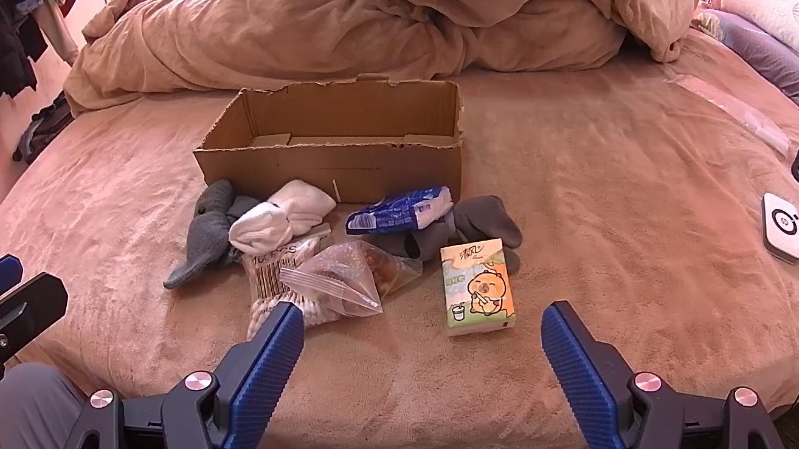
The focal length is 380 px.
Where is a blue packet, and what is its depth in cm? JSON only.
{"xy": [413, 210], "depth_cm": 25.8}
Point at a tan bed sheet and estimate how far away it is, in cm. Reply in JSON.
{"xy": [632, 188], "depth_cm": 34.7}
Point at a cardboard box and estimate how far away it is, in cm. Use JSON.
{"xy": [298, 125], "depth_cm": 41.4}
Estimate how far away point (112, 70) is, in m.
0.555
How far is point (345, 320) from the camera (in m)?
0.267
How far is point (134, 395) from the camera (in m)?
0.233
